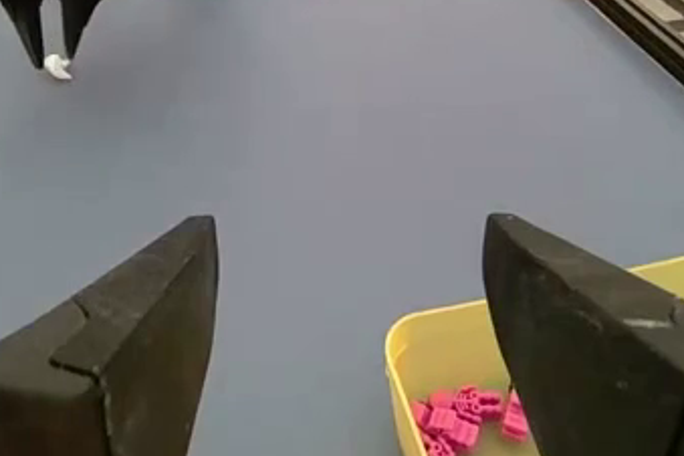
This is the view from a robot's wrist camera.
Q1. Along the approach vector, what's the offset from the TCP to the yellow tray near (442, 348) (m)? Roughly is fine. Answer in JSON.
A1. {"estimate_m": 0.15}

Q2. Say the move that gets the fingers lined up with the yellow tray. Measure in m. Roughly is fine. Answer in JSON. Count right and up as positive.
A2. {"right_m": 0.06, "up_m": -0.14}

